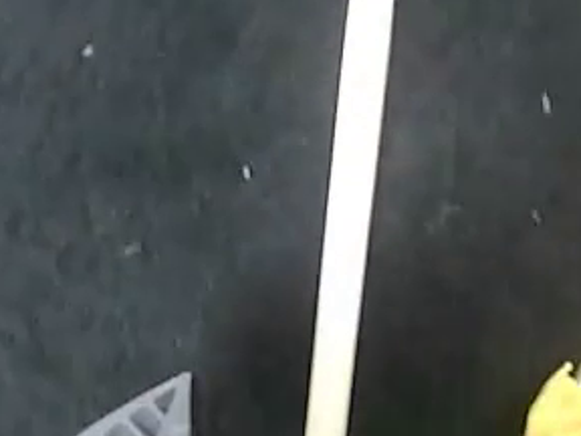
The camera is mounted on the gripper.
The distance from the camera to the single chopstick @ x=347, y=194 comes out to 12.5 centimetres.
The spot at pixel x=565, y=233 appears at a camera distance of 12.8 centimetres.
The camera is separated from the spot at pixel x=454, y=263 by 12.9 centimetres.
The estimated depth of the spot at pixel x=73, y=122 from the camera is 12.2 centimetres.
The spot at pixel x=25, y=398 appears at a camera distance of 13.2 centimetres.
